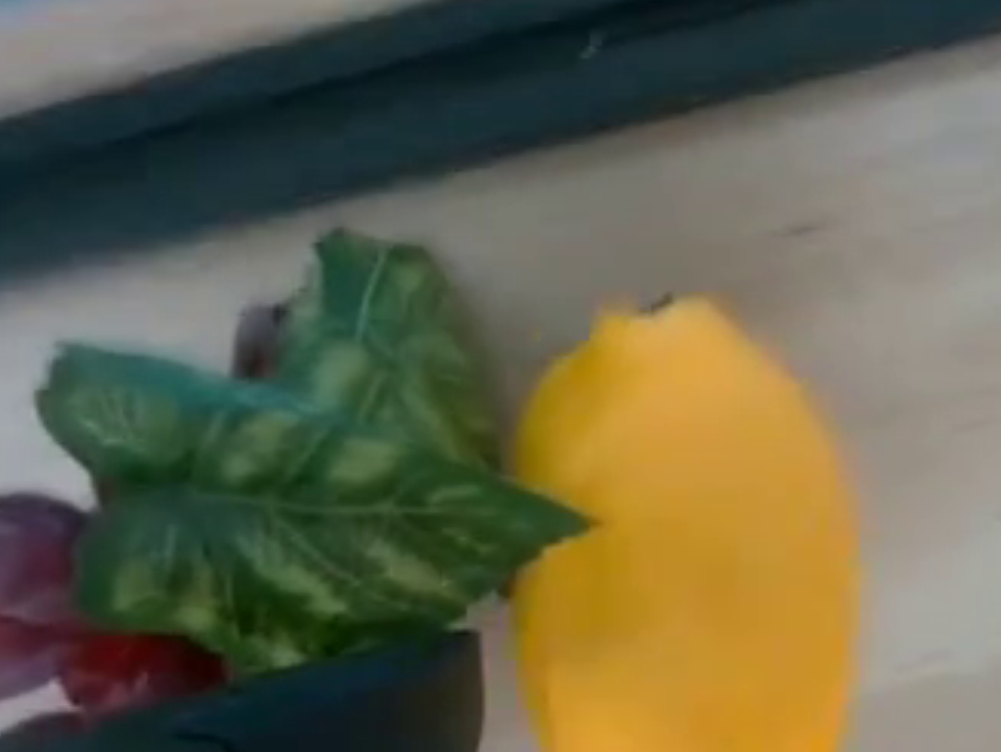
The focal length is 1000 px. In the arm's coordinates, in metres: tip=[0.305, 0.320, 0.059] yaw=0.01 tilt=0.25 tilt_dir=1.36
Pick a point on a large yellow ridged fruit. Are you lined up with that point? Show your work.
Large yellow ridged fruit: at (689, 606)
Where the gripper would land: (724, 655)
Error right in the picture ≈ -0.004 m
Error up in the picture ≈ 0.006 m
Picture right, in the arm's axes = (cos(yaw), sin(yaw)) = (cos(0.01), sin(0.01)) = (1.000, 0.010)
Picture up, in the arm's axes = (-sin(yaw), cos(yaw)) = (-0.010, 1.000)
Move = error right * picture right + error up * picture up = -0.004 * (1.000, 0.010) + 0.006 * (-0.010, 1.000) = (-0.004, 0.006) m
Goal = tip + move = (0.305, 0.320) + (-0.004, 0.006) = (0.301, 0.326) m
Length of the move = sqrt((-0.004)^2 + 0.006^2) = 0.007 m
Lined up (within 0.02 m)? 0.007 < 0.02, so yes
